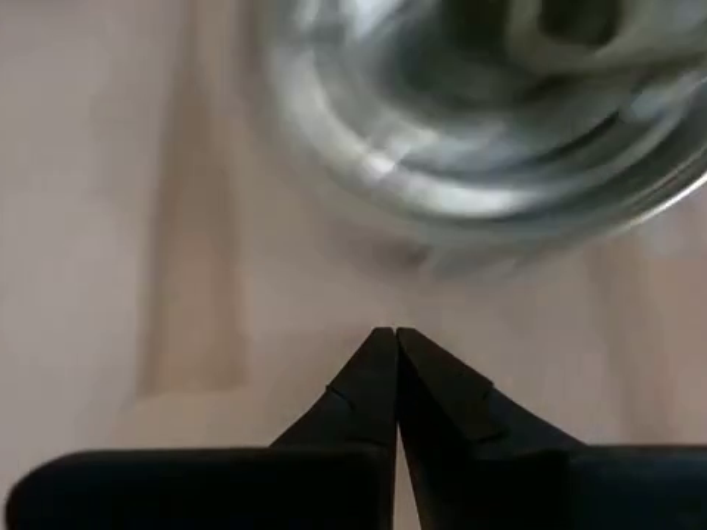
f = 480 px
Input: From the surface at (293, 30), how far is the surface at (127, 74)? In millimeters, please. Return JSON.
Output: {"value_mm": 53}
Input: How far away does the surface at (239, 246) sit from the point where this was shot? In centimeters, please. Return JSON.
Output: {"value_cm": 12.4}
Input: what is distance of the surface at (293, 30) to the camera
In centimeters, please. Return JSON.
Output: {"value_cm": 13.1}
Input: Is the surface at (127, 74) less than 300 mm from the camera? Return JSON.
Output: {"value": true}
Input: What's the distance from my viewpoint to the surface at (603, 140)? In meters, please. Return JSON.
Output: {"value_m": 0.108}
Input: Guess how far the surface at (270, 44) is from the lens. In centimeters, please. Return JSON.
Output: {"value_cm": 13.3}
